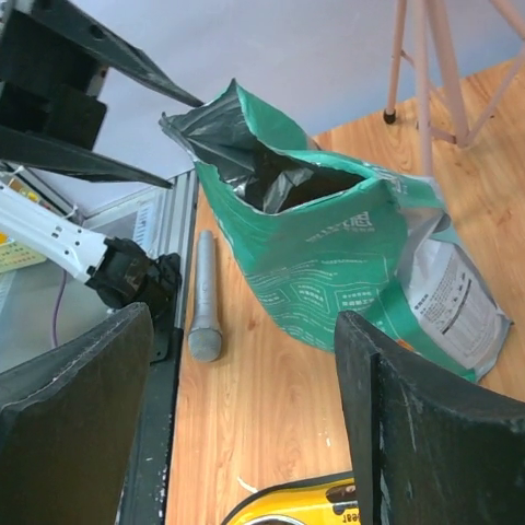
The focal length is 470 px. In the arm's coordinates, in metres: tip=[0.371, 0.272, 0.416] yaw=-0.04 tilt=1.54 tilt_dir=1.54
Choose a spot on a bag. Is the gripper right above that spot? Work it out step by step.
Bag: pixel (340, 234)
Going straight down, the gripper lands at: (428, 518)
Gap right in the image ~ 0.011 m (measured in the arm's xy plane; from this camera angle, the point appears left of the landing spot)
Gap up in the image ~ 0.125 m
Image right, in the arm's axes = (cos(yaw), sin(yaw)) = (cos(-0.04), sin(-0.04)) = (0.999, -0.040)
Image up, in the arm's axes = (-sin(yaw), cos(yaw)) = (0.040, 0.999)
Move = gap right * image right + gap up * image up = 0.011 * (0.999, -0.040) + 0.125 * (0.040, 0.999) = (0.016, 0.124) m
New position = tip + move = (0.371, 0.272) + (0.016, 0.124) = (0.387, 0.396) m
Distance to move = sqrt(0.016**2 + 0.124**2) = 0.125 m
Lined up (within 0.02 m)? 0.125 >= 0.02, so no
